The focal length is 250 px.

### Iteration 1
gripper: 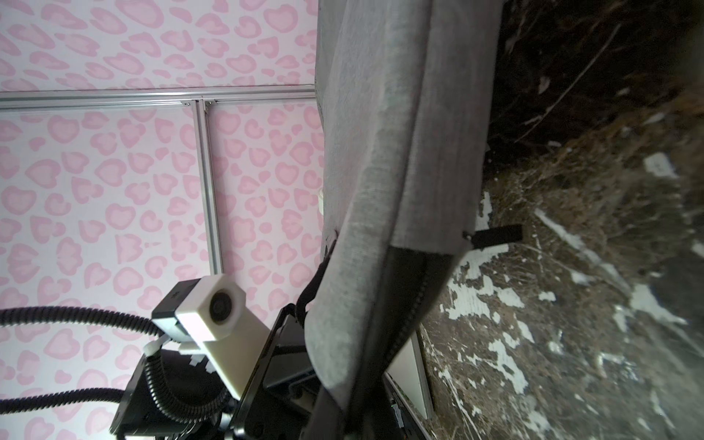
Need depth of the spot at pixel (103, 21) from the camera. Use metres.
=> 0.487 m.
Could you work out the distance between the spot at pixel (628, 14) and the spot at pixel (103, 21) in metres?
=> 0.770 m.
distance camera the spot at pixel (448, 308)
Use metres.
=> 0.273 m.
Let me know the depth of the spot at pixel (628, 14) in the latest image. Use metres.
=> 0.107 m.
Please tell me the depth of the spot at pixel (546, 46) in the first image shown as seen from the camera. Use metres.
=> 0.140 m.

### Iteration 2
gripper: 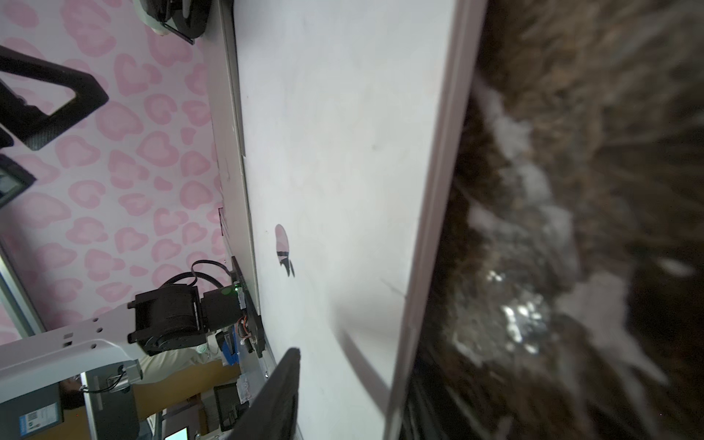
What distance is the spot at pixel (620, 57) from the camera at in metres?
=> 0.040 m.
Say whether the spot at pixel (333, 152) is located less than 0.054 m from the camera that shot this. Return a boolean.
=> False
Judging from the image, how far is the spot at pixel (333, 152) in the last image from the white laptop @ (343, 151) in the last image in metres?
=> 0.007 m.
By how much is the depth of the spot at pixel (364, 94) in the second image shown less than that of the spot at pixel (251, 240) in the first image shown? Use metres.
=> 0.678 m.
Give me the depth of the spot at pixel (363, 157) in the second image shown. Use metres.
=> 0.072 m.
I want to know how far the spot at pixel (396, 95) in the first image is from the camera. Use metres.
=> 0.066 m.
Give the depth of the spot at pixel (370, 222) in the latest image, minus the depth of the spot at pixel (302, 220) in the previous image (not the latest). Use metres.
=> -0.699 m.
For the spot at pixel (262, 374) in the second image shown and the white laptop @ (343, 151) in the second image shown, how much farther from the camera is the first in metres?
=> 0.333 m.
